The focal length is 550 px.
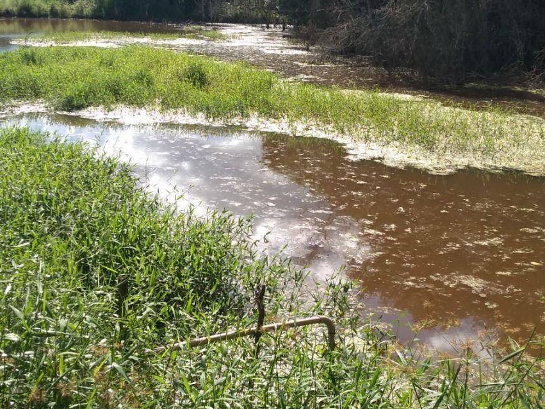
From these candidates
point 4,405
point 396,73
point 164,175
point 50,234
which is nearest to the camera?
point 4,405

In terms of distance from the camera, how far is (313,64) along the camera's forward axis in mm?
16628

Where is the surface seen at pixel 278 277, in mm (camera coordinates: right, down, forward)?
(51, 558, 4126)

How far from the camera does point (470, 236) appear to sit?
5.36m

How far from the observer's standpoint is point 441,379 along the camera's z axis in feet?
9.92

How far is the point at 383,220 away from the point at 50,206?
321 centimetres

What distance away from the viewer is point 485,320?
391cm

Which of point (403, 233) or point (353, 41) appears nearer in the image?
point (403, 233)

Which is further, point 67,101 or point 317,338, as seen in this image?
point 67,101

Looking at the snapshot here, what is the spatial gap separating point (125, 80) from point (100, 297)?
873 cm

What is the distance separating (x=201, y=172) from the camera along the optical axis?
23.3 ft

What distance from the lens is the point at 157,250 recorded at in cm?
389

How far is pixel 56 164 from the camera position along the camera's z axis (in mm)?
5306

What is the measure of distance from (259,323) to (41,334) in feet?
3.28

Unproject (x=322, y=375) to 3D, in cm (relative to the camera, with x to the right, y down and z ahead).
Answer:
(24, 81, 253)

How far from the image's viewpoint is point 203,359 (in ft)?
8.01

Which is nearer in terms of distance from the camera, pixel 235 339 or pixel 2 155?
pixel 235 339

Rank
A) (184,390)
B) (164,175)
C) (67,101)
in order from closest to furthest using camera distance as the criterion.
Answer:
(184,390)
(164,175)
(67,101)

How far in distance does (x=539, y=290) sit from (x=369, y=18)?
40.7 feet

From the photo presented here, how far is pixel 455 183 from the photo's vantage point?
687 cm

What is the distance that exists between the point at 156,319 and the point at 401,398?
1.38m

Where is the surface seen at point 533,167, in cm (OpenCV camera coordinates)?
(357, -50, 743)

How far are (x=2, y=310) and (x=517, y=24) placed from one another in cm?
1535
